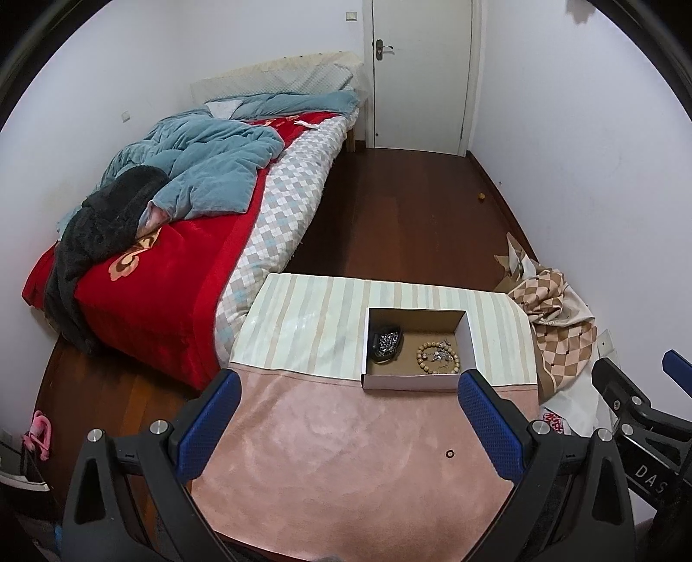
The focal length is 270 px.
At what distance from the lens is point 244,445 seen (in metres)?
0.35

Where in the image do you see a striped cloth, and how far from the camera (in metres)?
[312,320], 0.501 metres

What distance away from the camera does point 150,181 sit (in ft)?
2.25

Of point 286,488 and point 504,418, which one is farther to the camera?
point 286,488

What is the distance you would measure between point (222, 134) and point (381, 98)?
1539 millimetres

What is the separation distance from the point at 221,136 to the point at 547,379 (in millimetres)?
1436

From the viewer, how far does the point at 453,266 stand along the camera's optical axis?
46.72 inches

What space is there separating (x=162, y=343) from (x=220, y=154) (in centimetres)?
63.0

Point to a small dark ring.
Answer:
[450, 453]

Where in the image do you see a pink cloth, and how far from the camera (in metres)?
(346,453), 0.347 metres

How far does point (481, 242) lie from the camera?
4.249 ft

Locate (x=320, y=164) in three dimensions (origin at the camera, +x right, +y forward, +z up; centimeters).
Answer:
(-11.2, 96.5, 51.4)

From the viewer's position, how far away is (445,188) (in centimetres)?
165.8

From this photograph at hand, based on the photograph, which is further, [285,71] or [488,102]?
[285,71]

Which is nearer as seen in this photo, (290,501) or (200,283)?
(290,501)

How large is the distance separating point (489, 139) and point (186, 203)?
6.476 feet

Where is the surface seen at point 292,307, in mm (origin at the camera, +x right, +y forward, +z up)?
(-112, 522, -28)

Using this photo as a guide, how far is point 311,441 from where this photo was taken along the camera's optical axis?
0.36 metres

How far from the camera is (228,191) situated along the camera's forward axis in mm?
652

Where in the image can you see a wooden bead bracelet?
[437, 355]

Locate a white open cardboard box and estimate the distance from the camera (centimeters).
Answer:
(411,382), 37.6 centimeters

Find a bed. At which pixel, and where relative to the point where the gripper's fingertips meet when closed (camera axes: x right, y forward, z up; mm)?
(172,225), offset (-534, 530, 241)

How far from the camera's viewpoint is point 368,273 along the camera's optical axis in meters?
1.17
